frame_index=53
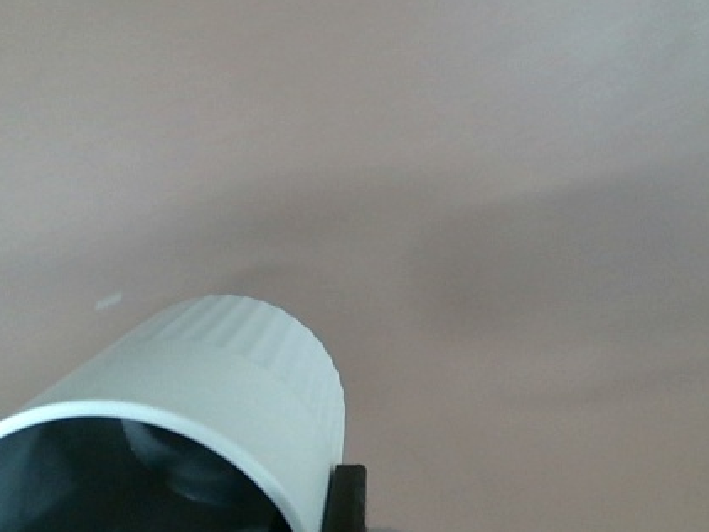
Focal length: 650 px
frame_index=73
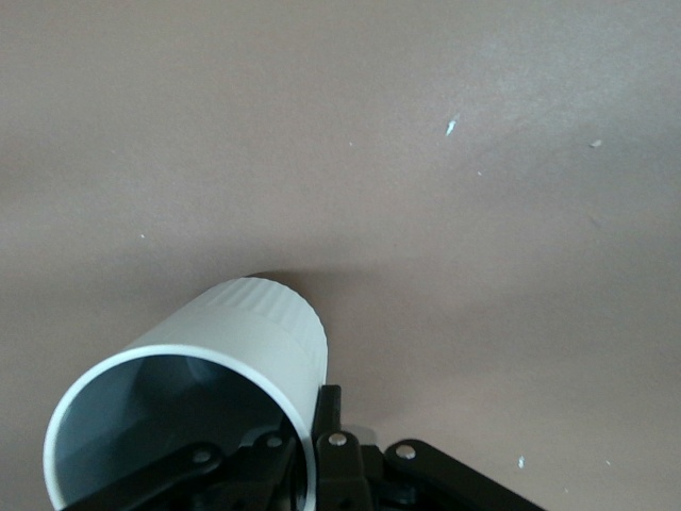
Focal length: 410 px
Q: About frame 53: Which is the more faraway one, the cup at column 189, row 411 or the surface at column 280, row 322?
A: surface at column 280, row 322
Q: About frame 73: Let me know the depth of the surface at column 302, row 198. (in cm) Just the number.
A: 19.9
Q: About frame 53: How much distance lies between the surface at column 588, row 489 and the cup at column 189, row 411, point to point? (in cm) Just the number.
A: 28.8
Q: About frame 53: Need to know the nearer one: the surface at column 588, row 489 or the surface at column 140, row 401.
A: surface at column 140, row 401
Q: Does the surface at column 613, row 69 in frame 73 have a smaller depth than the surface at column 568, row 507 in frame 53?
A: Yes
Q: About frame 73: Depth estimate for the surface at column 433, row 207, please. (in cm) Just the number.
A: 19.7
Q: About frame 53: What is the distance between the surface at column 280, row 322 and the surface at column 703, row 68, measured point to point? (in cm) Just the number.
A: 23.4
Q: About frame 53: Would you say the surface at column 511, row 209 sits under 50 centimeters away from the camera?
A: Yes
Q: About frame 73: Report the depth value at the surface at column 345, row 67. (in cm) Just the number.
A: 18.8
